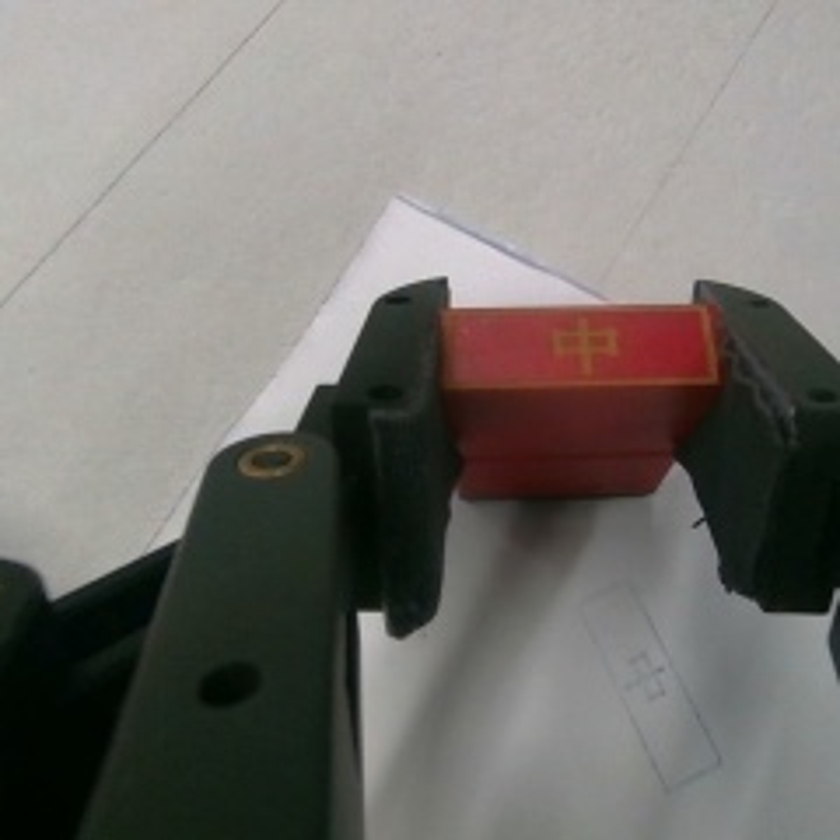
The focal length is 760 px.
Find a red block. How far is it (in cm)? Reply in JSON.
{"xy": [572, 397], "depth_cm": 9.7}
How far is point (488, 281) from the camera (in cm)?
13.9
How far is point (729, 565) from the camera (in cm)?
9.4
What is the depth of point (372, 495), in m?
0.082
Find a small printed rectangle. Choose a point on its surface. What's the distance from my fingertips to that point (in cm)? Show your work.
Where the fingertips would meet: at (551, 387), depth ≈ 10.8 cm
Small printed rectangle: at (652, 684), depth ≈ 11.5 cm
Forward = object depth − fingertip depth = 11.5 − 10.8 = 0.7 cm
Right of the fingertips ≈ 1.6 cm
Down from the fingertips ≈ 4.5 cm
Distance = √(forward² + right² + down²) = √(0.7² + 1.6² + 4.5²) = 4.8 cm
